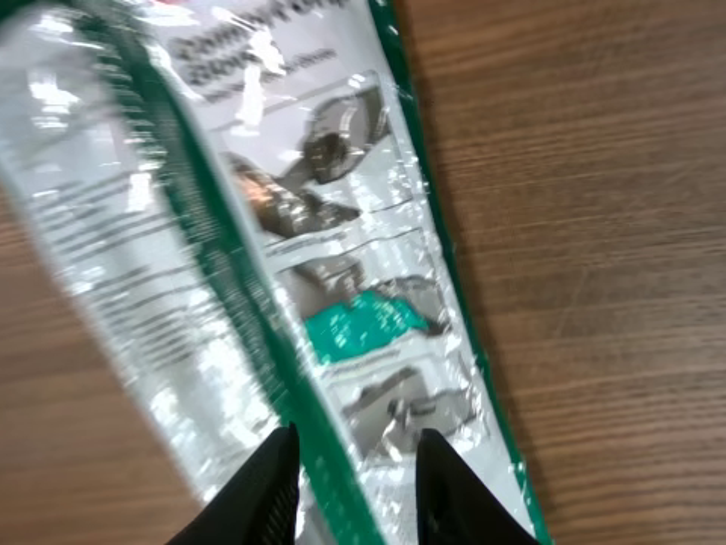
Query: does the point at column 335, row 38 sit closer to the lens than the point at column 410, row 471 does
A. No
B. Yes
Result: B
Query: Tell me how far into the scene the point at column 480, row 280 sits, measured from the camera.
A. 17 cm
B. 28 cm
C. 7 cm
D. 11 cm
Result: A
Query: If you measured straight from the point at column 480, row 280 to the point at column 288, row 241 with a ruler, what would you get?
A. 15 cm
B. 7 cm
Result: B
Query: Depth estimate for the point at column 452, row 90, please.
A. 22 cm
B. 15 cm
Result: B
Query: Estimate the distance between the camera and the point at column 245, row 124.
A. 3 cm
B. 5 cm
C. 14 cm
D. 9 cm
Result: C
